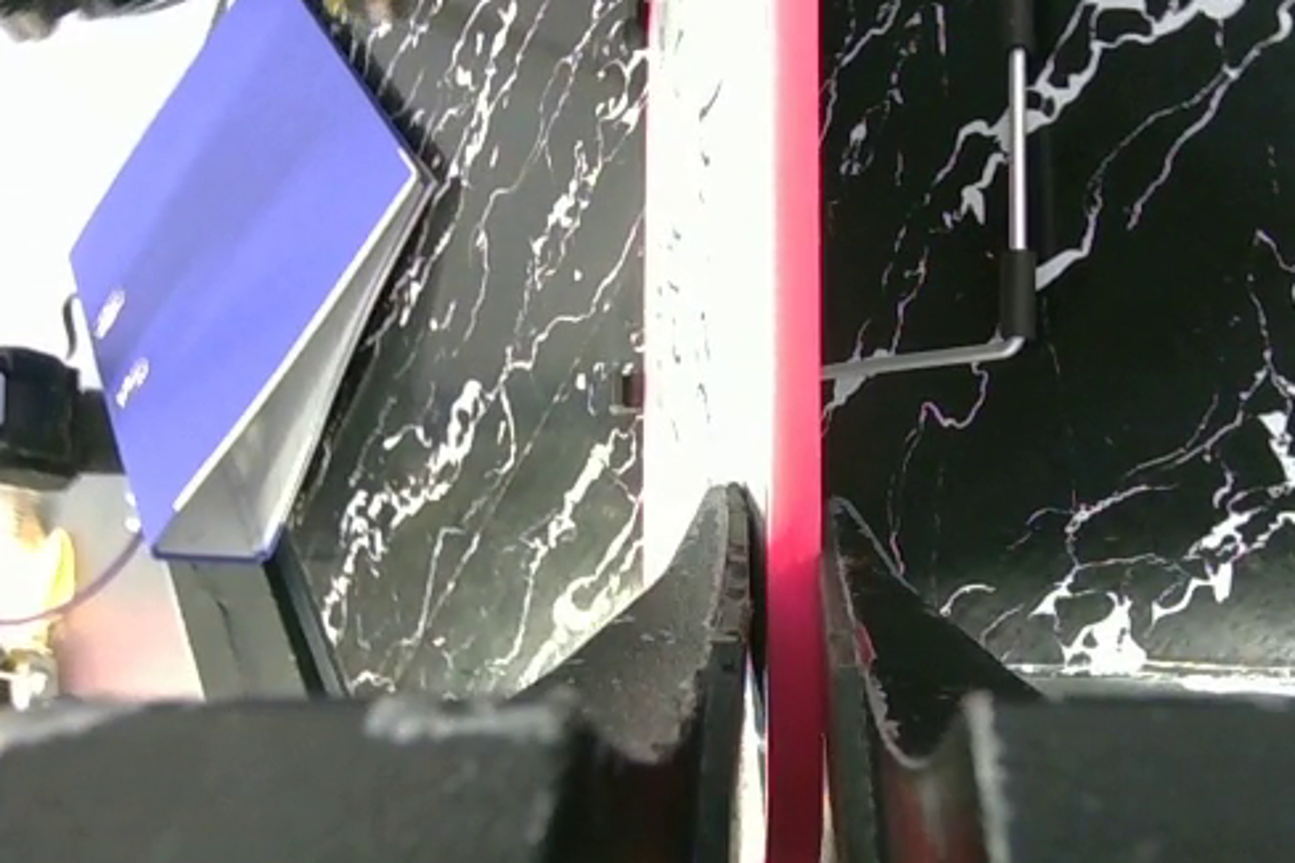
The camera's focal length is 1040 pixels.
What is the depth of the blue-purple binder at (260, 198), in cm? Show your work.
True size ≈ 30.1 cm
Edge pixels: (133, 490), (329, 42)
Apparent size = √((329 - 133)² + (490 - 42)²) = 489 px
Distance = focal length · true size / apparent size = 1040 · 30.1 / 489 = 64.0 cm
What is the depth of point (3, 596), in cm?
102.1
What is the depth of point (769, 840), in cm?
11.1
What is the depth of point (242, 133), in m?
0.672
